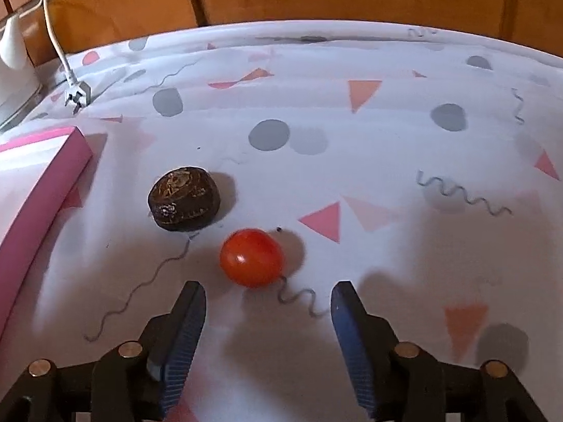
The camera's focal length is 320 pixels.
After a left-right mirror of this image, would the dark brown round fruit at x=184, y=198 sit in the right or left half?
right
Which vertical rule-of-thirds line is the dark brown round fruit at x=184, y=198 farther from: left or right?
right
